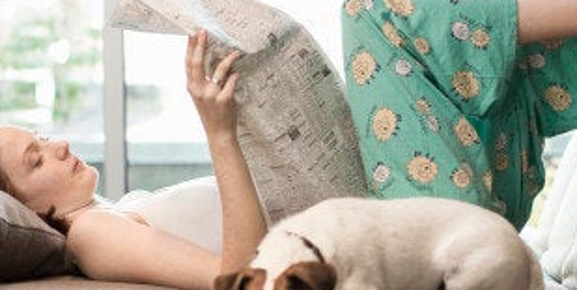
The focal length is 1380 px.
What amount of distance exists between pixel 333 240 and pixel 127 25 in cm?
65

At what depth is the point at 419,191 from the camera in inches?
88.2

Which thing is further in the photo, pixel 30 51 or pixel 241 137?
pixel 30 51

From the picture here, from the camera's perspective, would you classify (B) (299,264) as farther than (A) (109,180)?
No

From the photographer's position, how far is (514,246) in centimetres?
193

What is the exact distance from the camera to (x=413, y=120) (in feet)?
7.49

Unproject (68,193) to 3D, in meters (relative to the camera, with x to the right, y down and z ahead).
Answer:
(-0.40, 0.09, 2.55)

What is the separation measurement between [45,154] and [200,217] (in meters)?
0.30

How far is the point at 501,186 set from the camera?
251cm

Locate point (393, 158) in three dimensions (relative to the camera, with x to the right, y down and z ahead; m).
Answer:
(0.17, 0.02, 2.28)

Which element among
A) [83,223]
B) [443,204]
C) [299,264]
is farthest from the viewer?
[83,223]

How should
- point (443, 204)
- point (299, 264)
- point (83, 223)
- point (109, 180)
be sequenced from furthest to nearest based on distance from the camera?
point (109, 180) → point (83, 223) → point (443, 204) → point (299, 264)

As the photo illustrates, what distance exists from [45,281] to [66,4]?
2898 millimetres

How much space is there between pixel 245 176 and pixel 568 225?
77 cm

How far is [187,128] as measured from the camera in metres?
5.10

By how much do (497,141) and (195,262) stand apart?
61 centimetres

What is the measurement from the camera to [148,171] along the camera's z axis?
5.08 metres

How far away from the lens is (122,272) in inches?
90.6

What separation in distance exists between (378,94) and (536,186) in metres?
0.44

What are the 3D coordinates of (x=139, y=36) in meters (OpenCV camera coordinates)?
(-0.54, -0.39, 5.05)

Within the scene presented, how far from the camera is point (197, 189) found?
2635mm

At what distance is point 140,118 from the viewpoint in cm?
505

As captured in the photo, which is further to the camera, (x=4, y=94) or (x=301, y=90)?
(x=4, y=94)
